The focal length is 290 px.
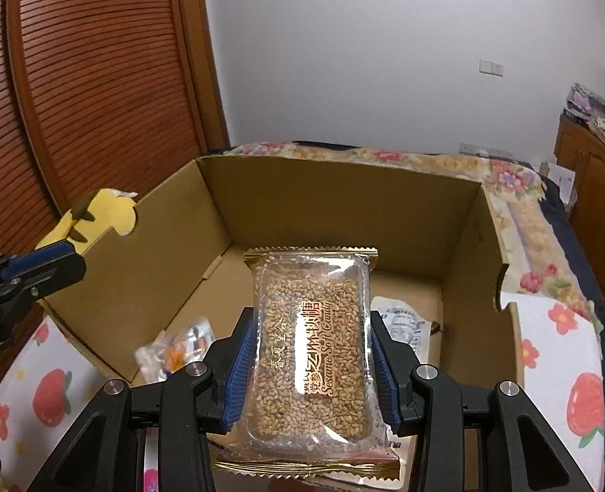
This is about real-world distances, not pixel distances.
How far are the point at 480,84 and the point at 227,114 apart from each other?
1913mm

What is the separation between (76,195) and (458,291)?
0.911 metres

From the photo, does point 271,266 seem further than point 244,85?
No

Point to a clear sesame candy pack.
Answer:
(313,343)

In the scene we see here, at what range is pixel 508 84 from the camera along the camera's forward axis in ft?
4.149

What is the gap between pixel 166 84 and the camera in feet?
2.872

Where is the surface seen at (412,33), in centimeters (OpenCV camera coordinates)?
(66.9, -131.0, 131.4)

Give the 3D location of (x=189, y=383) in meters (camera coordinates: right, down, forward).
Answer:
(-0.032, 0.039, 0.070)

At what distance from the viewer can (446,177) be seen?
21.9 cm

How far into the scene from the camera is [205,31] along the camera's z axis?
1.580m

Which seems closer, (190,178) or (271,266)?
(271,266)

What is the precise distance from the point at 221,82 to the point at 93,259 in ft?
7.285

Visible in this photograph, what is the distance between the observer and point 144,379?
0.223m

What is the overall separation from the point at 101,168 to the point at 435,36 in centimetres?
186.8

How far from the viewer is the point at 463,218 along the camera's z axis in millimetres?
233

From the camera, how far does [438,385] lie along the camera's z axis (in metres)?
0.068

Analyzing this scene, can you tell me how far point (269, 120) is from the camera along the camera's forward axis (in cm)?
205.7
